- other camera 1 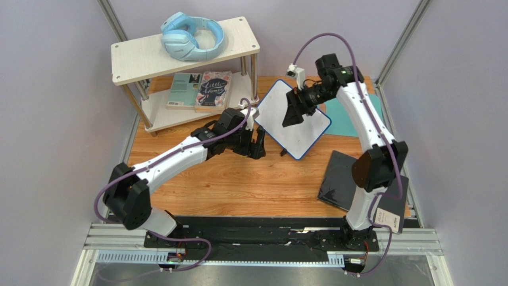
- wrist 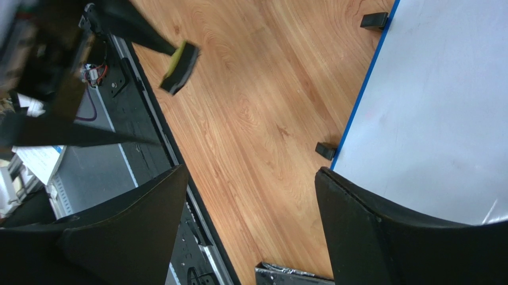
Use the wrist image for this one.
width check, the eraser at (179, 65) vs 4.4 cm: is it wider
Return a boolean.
False
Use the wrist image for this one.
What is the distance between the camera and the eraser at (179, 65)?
Estimated at 21.9 cm.
